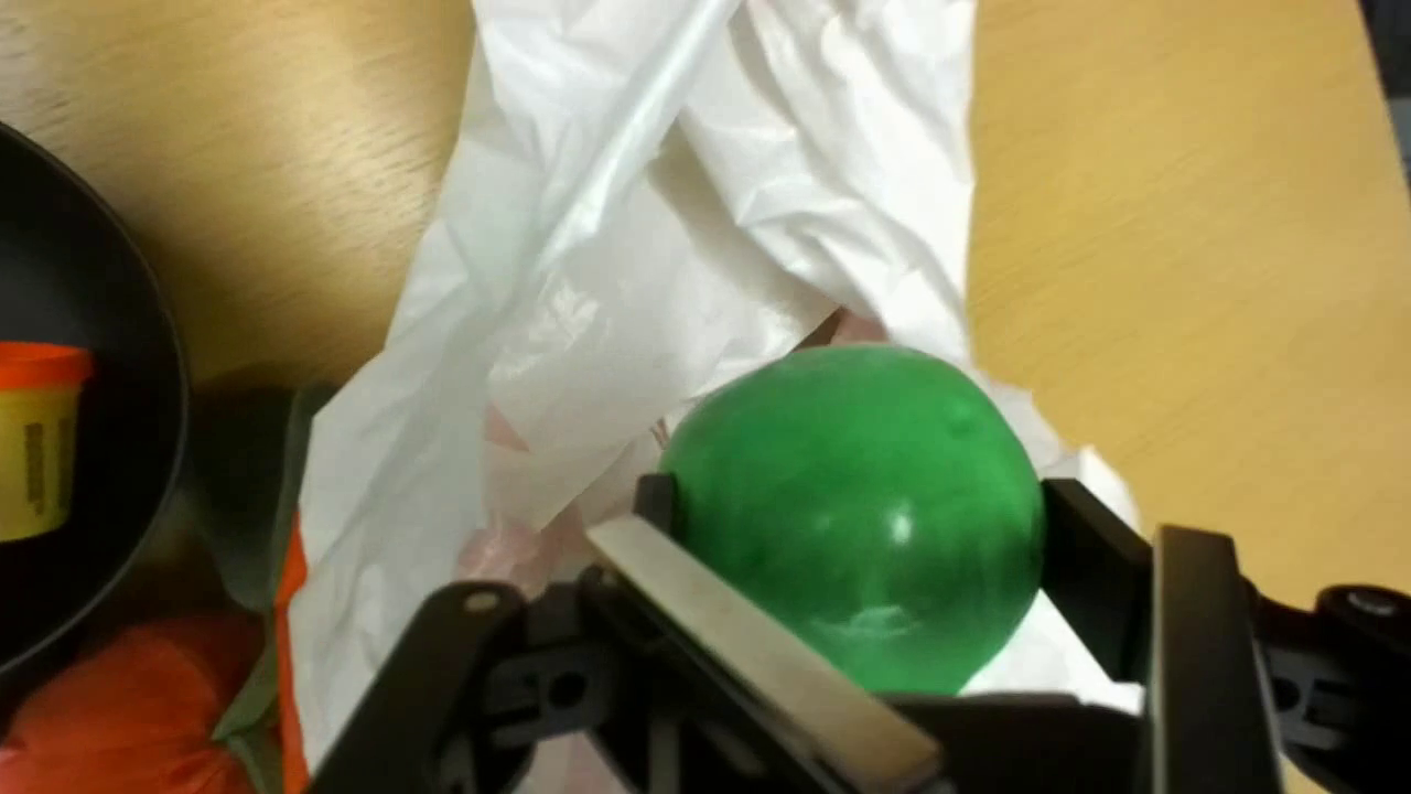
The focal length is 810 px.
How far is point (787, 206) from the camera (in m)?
0.283
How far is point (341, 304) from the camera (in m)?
0.300
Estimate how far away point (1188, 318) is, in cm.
44.7
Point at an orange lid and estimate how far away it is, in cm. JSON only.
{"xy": [36, 365], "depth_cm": 23.5}
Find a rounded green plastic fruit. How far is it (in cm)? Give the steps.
Pixel: (860, 492)
Edge pixels: (727, 386), (1022, 615)
Size in pixels = sqrt((1022 - 727)^2 + (615 - 386)^2) = 373 px
Actual size ≈ 6.6 cm
Distance from the camera = focal length * actual size / size in pixels = 810 * 6.6 / 373 = 14.3 cm
